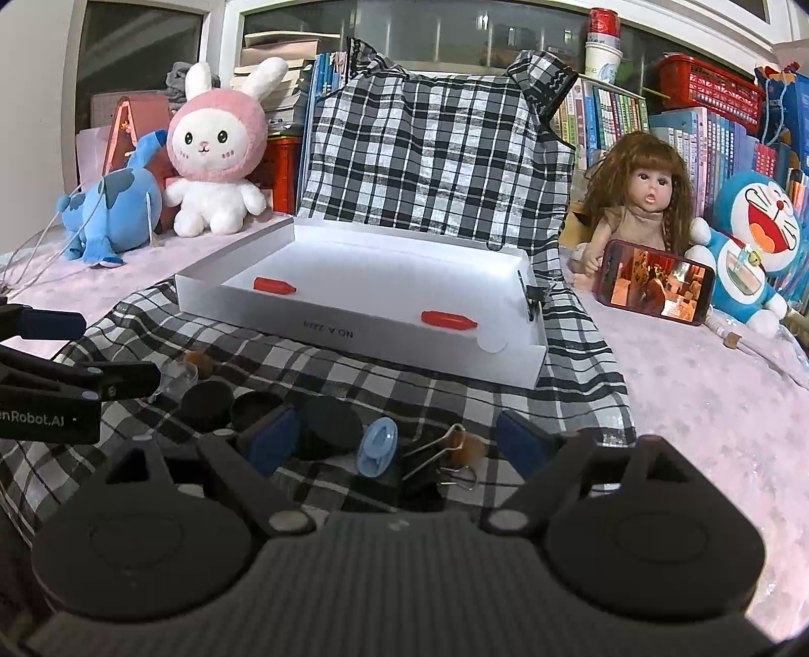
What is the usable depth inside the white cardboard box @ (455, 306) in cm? 3
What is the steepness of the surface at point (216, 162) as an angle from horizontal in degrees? 66
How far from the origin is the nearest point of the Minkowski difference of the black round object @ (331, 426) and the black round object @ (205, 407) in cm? 4
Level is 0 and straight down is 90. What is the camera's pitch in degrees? 29
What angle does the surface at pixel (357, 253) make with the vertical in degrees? 86
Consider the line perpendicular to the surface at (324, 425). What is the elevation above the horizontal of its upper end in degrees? 71
